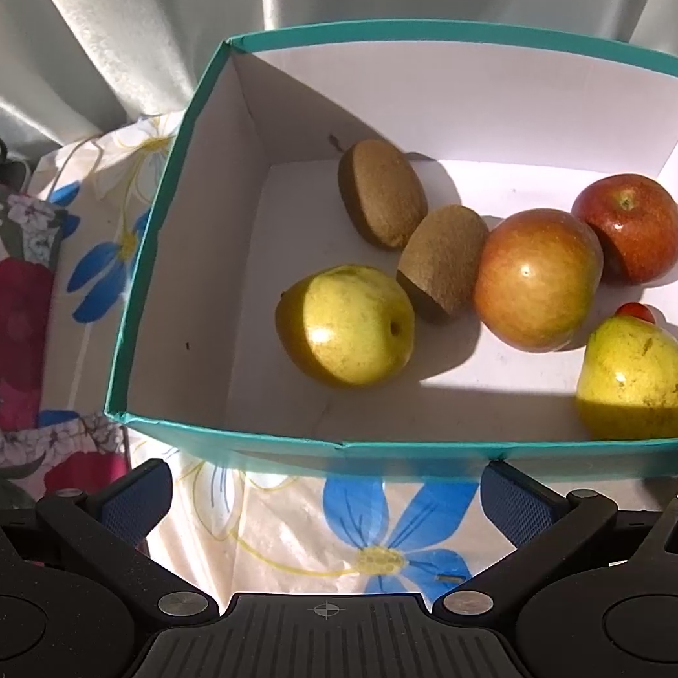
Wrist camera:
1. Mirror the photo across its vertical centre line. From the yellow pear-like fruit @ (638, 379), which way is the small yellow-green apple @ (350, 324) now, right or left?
right
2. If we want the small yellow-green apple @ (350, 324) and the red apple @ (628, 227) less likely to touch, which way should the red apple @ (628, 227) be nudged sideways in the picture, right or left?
right
